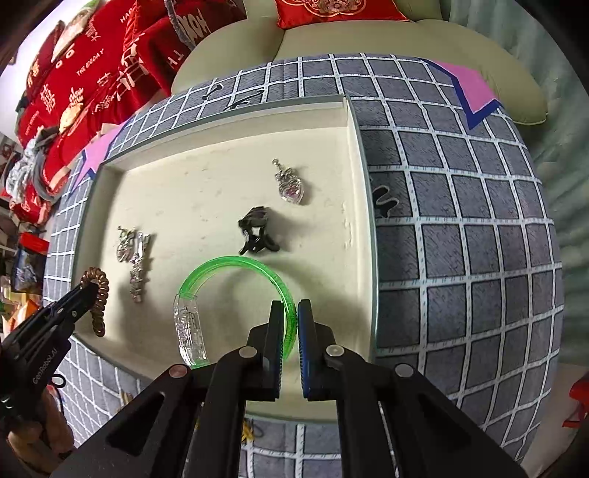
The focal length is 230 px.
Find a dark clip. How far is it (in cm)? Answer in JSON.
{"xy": [256, 220], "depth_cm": 14.5}
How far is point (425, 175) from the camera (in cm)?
14.3
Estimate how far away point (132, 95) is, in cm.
48.2
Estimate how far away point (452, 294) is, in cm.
12.2
